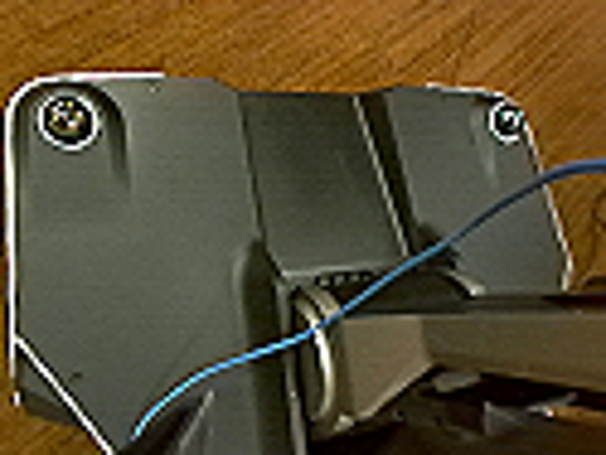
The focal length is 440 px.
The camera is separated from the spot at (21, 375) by 34.4 centimeters.
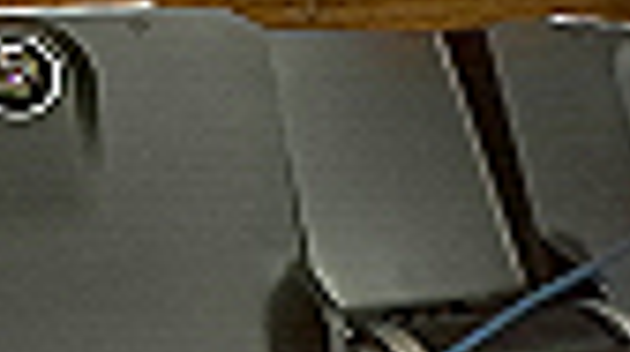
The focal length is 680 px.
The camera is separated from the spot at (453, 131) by 56.1 centimeters.
